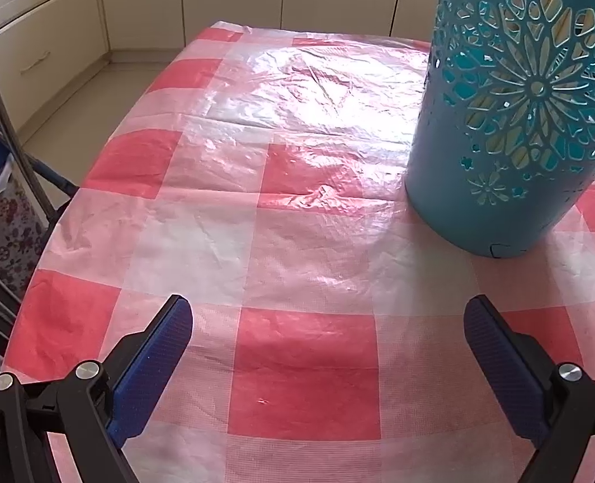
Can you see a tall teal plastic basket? Yes.
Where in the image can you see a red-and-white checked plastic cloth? <306, 275>
